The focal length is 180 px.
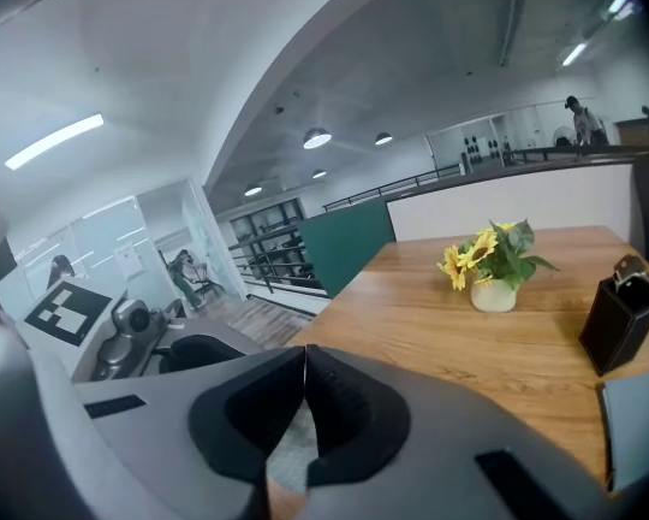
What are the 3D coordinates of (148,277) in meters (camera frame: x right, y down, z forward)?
(-2.562, 0.276, 1.970)

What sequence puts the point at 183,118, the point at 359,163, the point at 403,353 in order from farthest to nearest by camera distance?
the point at 359,163 > the point at 183,118 > the point at 403,353

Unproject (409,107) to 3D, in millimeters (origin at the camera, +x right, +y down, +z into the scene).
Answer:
(2292, -3905, 3712)

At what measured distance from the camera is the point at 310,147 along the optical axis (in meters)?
2.967

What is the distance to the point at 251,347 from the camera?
0.128m

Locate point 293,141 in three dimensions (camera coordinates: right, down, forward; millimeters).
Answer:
(-693, -2857, 3865)

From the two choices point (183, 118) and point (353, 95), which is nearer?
point (183, 118)

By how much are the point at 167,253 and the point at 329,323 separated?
422.8cm

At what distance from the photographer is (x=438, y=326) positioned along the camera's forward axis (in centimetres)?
35.5

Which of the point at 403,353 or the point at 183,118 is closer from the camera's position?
the point at 403,353

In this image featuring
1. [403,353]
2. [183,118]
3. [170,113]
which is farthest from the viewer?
[183,118]

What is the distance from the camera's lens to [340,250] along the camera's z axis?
119.2cm

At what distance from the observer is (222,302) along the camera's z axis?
323.4 cm

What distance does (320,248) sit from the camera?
130.7 centimetres

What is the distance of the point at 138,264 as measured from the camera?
1873mm

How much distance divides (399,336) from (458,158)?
6.353m

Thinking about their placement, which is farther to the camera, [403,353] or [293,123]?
[293,123]

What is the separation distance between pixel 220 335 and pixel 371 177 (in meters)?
5.838

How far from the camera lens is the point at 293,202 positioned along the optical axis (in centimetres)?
477.7

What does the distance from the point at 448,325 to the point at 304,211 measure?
488.6cm

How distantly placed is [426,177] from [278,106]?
4.542 m

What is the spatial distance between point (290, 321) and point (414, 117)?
5934mm

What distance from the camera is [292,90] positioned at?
2336mm
